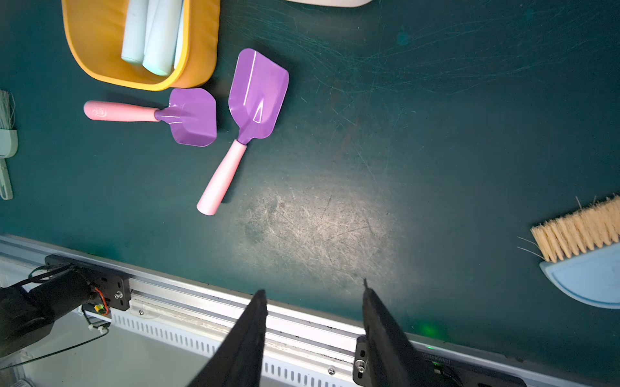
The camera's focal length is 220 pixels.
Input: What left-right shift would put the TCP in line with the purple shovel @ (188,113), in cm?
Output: left by 16.5
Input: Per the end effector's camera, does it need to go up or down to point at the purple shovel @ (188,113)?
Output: up
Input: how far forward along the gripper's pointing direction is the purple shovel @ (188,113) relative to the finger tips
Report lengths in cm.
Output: 23.4
